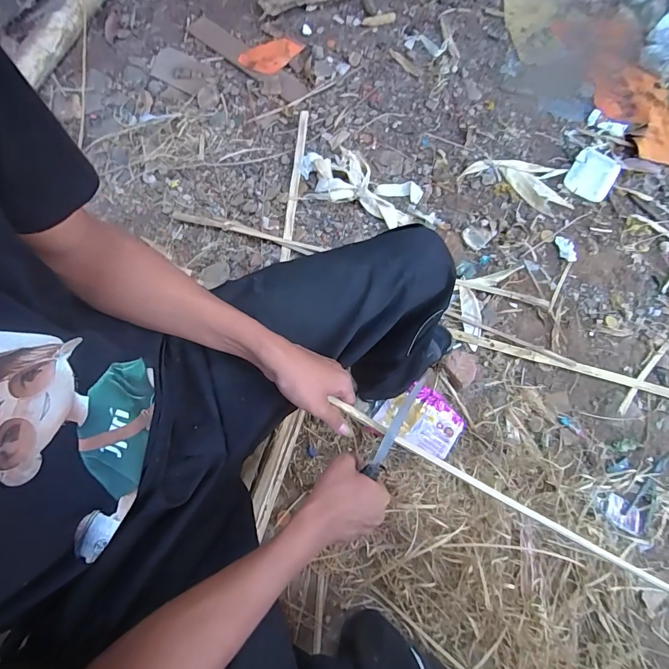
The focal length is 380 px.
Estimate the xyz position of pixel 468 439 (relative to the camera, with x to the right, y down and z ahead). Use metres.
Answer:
(0.300, 0.237, 0.846)

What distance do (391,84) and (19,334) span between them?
133.7 centimetres

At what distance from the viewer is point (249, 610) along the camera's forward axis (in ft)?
1.058

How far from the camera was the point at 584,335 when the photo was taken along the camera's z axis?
0.948 metres

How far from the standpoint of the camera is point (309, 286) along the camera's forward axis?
0.442 metres

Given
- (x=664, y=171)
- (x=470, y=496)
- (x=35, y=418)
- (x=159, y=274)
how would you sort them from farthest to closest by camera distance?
(x=664, y=171)
(x=470, y=496)
(x=159, y=274)
(x=35, y=418)

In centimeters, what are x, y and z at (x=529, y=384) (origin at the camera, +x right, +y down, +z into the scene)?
(46.7, 12.0, 90.3)

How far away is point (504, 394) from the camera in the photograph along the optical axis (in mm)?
886

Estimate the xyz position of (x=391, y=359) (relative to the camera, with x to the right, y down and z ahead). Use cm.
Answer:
(8.2, 3.6, 54.1)

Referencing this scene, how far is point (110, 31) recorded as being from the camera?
1.224 meters

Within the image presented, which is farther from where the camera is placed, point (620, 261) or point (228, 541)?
point (620, 261)

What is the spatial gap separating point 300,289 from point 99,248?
20.1 cm

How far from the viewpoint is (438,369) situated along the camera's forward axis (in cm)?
88.5

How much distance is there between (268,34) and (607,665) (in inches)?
73.69

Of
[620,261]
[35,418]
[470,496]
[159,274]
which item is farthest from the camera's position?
[620,261]

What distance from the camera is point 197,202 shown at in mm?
1037

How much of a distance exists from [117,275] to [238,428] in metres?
0.212

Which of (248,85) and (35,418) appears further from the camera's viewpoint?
(248,85)

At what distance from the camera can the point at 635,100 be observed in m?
1.181

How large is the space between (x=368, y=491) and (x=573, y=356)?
0.751 m

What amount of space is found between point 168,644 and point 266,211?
0.938 meters

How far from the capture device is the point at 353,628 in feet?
1.961

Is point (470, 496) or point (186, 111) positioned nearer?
point (470, 496)
